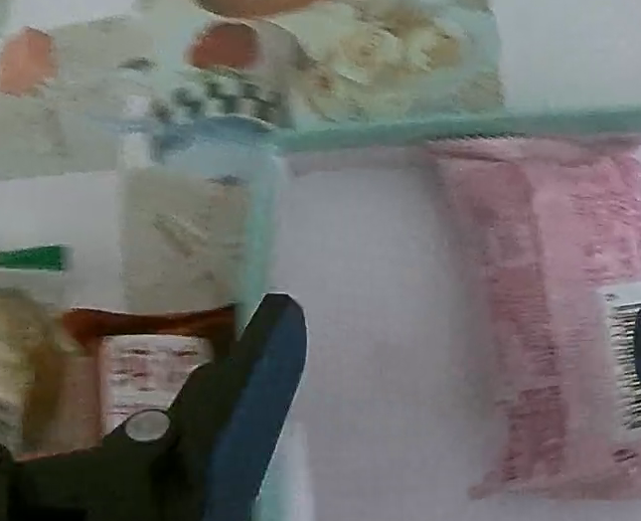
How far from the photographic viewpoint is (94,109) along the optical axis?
21.0 cm

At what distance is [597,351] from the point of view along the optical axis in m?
0.134

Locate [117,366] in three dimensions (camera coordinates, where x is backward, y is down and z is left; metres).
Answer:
(-0.168, 0.032, 0.059)

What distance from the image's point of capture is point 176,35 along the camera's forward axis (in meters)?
0.210

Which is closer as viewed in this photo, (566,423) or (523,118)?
(566,423)

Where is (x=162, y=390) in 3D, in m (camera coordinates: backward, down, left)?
(-0.165, 0.037, 0.045)

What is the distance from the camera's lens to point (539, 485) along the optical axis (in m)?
0.139

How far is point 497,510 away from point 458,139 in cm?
11.0

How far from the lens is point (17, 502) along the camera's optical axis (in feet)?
0.250

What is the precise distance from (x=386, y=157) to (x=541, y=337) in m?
0.070

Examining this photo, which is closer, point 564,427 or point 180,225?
point 564,427

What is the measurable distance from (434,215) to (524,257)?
0.042 m

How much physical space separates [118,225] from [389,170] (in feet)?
0.307

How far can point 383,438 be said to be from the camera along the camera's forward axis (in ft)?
0.575

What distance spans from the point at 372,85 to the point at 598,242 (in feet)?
0.305

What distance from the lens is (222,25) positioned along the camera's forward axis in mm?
208

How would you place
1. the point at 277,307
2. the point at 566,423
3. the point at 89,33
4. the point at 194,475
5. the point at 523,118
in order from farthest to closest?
1. the point at 89,33
2. the point at 523,118
3. the point at 566,423
4. the point at 277,307
5. the point at 194,475

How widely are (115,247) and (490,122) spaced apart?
0.128m

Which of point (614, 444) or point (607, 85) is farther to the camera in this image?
point (607, 85)

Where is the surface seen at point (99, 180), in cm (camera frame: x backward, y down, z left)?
(-20.5, -2.5, 7.9)

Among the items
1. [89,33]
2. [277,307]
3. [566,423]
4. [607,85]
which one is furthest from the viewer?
[89,33]

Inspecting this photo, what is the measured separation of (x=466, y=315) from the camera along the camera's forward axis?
17.7 cm

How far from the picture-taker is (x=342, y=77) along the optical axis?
19.7cm
